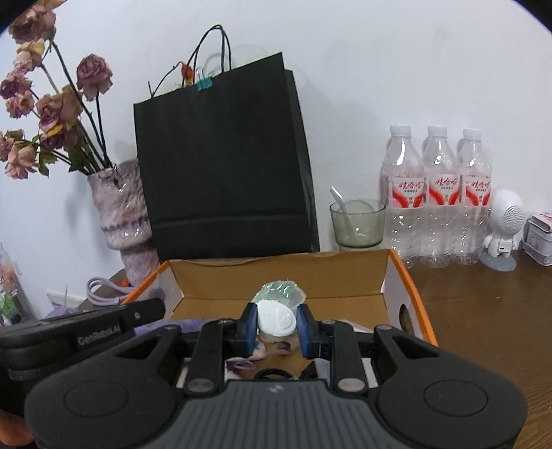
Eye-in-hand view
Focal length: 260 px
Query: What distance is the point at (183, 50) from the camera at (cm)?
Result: Around 34.2 cm.
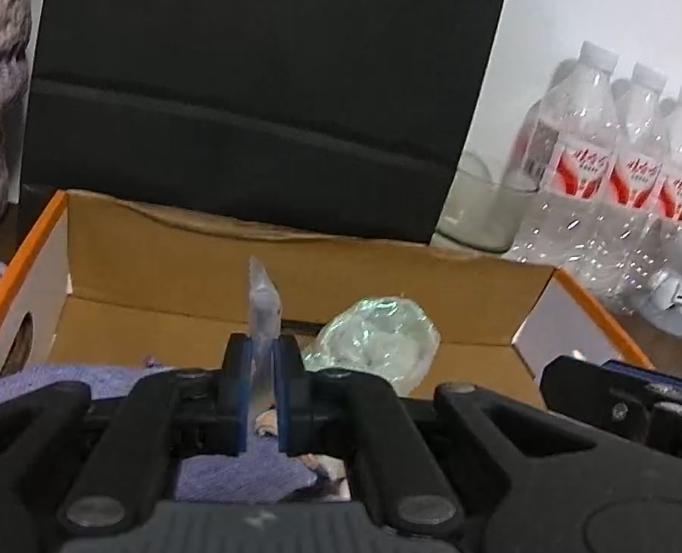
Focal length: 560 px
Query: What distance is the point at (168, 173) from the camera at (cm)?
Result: Around 30.8 cm.
